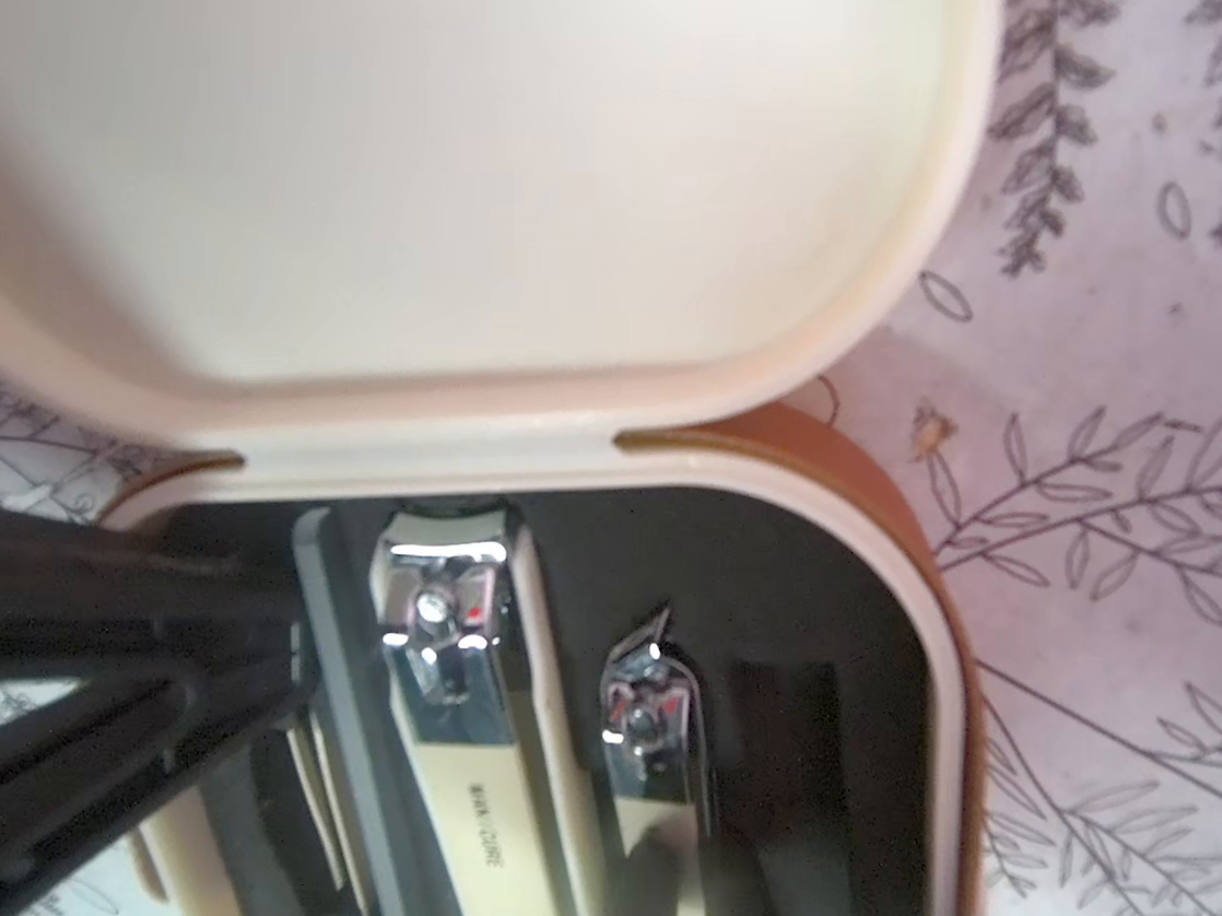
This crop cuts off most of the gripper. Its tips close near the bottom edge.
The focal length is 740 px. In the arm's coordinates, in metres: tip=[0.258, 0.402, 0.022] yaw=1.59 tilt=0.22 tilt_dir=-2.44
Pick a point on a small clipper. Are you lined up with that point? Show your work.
Small clipper: at (456, 572)
Spot straight below the gripper: (693, 889)
Error right in the picture ≈ -0.027 m
Error up in the picture ≈ 0.041 m
Picture right, in the arm's axes = (cos(yaw), sin(yaw)) = (cos(1.59), sin(1.59)) = (-0.019, 1.000)
Picture up, in the arm's axes = (-sin(yaw), cos(yaw)) = (-1.000, -0.019)
Move = error right * picture right + error up * picture up = -0.027 * (-0.019, 1.000) + 0.041 * (-1.000, -0.019) = (-0.040, -0.028) m
New position = tip + move = (0.258, 0.402) + (-0.040, -0.028) = (0.218, 0.374) m
Length of the move = sqrt((-0.040)^2 + (-0.028)^2) = 0.049 m
Lined up (within 0.02 m)? 0.049 >= 0.02, so no
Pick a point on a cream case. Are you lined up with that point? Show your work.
Cream case: at (406, 162)
Spot straight below the gripper: (693, 889)
Error right in the picture ≈ -0.027 m
Error up in the picture ≈ 0.082 m
Picture right, in the arm's axes = (cos(yaw), sin(yaw)) = (cos(1.59), sin(1.59)) = (-0.019, 1.000)
Picture up, in the arm's axes = (-sin(yaw), cos(yaw)) = (-1.000, -0.019)
Move = error right * picture right + error up * picture up = -0.027 * (-0.019, 1.000) + 0.082 * (-1.000, -0.019) = (-0.081, -0.029) m
New position = tip + move = (0.258, 0.402) + (-0.081, -0.029) = (0.177, 0.373) m
Length of the move = sqrt((-0.081)^2 + (-0.029)^2) = 0.086 m
Lined up (within 0.02 m)? 0.086 >= 0.02, so no
